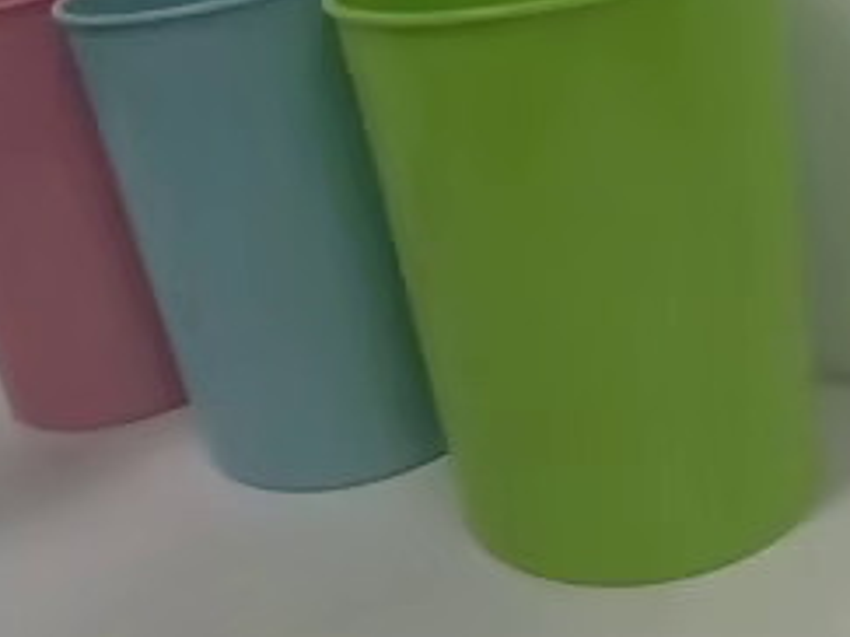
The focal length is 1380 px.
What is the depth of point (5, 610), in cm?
57.6
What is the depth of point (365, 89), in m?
0.478
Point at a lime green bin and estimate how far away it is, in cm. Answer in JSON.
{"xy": [592, 194], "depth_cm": 44.8}
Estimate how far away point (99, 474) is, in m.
0.674
